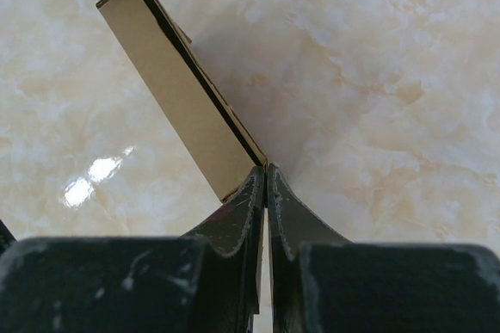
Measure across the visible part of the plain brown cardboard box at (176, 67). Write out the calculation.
Real size ≈ 2.8 cm
Endpoints: (148, 86), (194, 56)
Size in pixels = √((194 − 148)² + (86 − 56)²) = 55 px
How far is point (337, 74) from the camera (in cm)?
25.2
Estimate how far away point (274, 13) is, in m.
0.267
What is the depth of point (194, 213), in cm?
23.8
